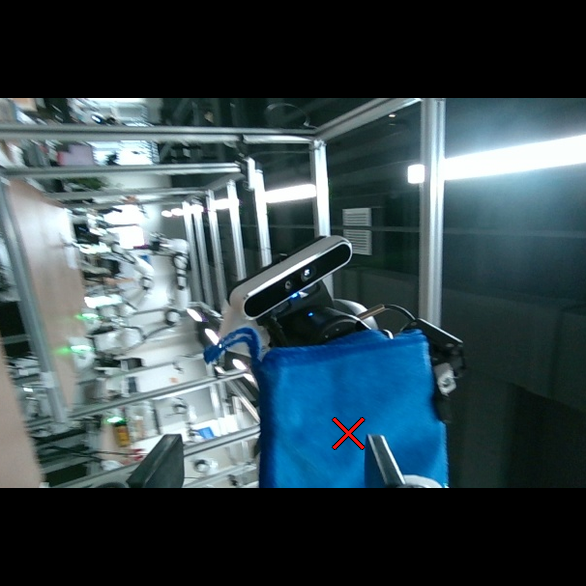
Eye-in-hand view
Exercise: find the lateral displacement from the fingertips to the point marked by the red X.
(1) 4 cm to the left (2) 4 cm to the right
2
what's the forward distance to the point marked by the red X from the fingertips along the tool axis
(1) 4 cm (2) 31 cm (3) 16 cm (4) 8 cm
4
